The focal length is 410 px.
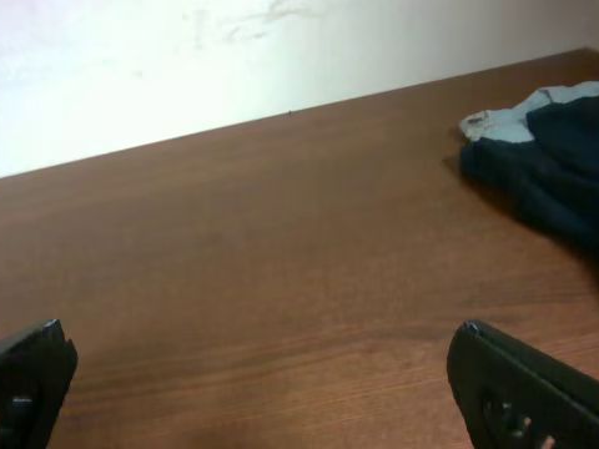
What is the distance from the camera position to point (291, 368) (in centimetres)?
26.6

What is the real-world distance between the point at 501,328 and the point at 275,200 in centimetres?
23.4

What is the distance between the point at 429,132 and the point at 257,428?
0.390 metres

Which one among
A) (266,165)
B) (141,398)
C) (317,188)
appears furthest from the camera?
(266,165)

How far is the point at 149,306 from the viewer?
322mm

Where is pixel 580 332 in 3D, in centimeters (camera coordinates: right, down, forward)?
(17.2, 6.7, 26.7)

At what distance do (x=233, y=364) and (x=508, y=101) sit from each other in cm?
47.6

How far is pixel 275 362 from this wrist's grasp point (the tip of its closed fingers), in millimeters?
185

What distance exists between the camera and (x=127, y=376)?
271mm

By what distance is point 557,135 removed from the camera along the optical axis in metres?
0.426

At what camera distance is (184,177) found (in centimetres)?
48.7

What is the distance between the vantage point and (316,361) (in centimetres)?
26.8

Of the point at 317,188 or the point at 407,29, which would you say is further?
the point at 407,29

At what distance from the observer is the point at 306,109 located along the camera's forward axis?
602 millimetres

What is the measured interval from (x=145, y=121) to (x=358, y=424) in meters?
0.494

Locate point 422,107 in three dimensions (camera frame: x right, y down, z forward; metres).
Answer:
(0.161, -0.155, 0.553)

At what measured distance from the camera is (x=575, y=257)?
0.316 meters

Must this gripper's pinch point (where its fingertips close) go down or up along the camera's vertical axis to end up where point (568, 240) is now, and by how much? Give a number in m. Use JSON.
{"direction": "up", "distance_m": 0.023}

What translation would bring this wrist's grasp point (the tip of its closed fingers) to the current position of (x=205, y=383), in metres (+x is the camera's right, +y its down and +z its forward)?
(-0.052, 0.070, 0.167)

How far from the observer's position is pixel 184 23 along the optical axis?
0.504 meters

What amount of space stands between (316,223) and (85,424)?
24.2 cm

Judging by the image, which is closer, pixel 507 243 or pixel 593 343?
pixel 593 343

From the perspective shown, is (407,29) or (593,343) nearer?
(593,343)

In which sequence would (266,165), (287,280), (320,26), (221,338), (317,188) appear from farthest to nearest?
(320,26)
(266,165)
(317,188)
(287,280)
(221,338)

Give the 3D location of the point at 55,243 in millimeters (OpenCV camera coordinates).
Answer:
(-261, 21, 407)

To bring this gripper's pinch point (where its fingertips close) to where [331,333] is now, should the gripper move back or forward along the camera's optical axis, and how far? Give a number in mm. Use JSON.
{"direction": "forward", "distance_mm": 190}

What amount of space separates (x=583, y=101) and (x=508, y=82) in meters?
0.145
